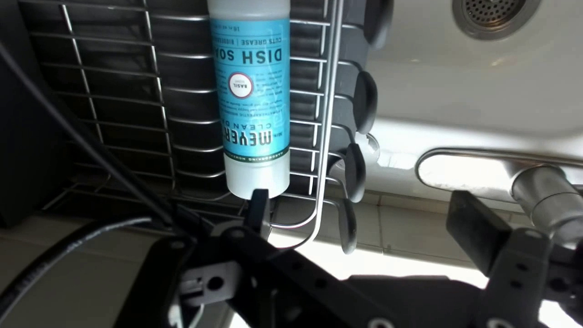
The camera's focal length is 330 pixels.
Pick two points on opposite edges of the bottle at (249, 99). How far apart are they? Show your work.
True size ≈ 5.8 cm
Endpoints: (218, 99), (289, 99)
Size in the image = 289 − 218 = 71 px
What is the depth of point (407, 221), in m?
0.40
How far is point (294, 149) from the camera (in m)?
0.34
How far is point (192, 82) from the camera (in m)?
0.32
